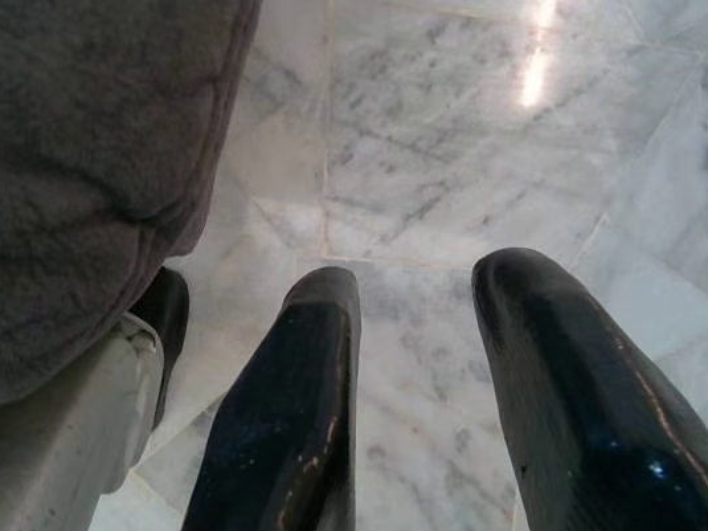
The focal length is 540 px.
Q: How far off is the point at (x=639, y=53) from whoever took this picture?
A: 71.3 cm
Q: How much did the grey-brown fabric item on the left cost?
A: I can't tell its price from a photo.
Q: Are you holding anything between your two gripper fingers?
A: No, there is nothing between my gripper fingers.
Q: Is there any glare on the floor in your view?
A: Yes, a bright light reflects off the polished floor near the top right.
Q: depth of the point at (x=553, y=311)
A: 7.3 cm
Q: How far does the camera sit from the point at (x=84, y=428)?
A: 14.0 cm
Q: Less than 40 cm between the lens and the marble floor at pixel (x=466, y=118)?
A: no
